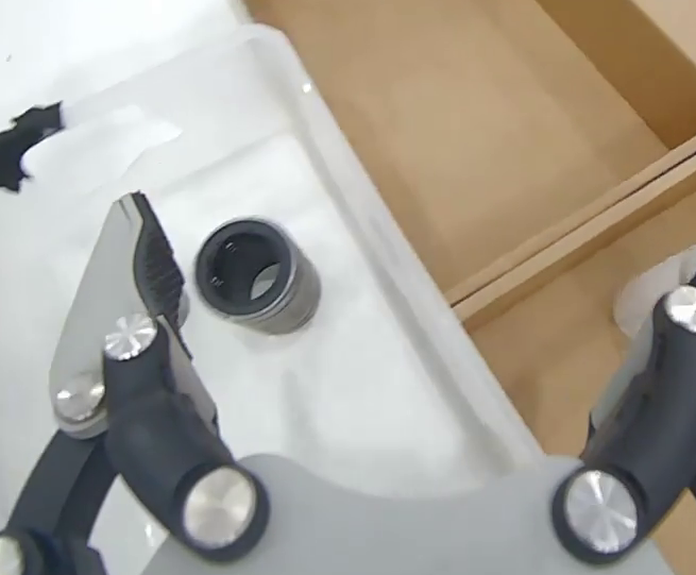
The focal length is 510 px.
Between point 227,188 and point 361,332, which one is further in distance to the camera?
point 227,188

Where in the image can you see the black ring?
(261,278)

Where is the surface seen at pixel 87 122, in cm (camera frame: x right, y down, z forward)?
(-13.1, -8.2, 26.3)

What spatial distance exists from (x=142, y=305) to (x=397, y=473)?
229mm

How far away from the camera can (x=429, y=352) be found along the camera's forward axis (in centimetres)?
29.9

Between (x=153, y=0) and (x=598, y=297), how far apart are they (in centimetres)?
39.9

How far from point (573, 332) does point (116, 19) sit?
406 mm

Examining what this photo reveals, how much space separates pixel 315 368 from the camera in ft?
1.036

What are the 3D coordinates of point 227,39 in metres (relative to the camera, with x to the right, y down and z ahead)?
(-0.065, -0.126, 0.255)

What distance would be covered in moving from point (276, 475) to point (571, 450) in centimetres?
25.8

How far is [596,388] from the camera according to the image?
28.8 centimetres

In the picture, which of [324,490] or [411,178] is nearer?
[324,490]

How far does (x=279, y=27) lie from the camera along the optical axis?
0.364m

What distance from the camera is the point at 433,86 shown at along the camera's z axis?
33.7cm

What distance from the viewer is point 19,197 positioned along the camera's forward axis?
294mm

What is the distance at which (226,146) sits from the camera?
0.333m

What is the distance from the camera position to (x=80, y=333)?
0.100 m

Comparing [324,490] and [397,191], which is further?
[397,191]
